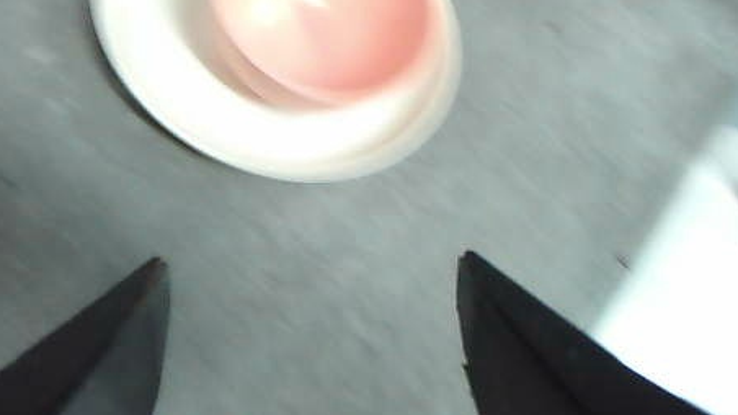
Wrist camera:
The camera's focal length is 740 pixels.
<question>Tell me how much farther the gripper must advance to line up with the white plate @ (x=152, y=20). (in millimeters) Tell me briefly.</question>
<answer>Looks like 277 mm.</answer>
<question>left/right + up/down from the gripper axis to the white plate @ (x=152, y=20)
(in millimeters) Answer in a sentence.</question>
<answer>You'd move 88 mm to the left and 27 mm down.</answer>
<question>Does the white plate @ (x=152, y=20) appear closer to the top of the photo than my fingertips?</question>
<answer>Yes.</answer>
